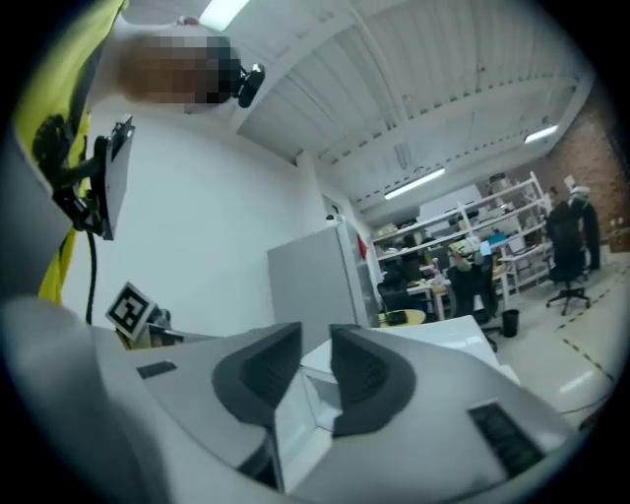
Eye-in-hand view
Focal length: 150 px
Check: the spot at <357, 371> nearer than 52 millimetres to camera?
nope

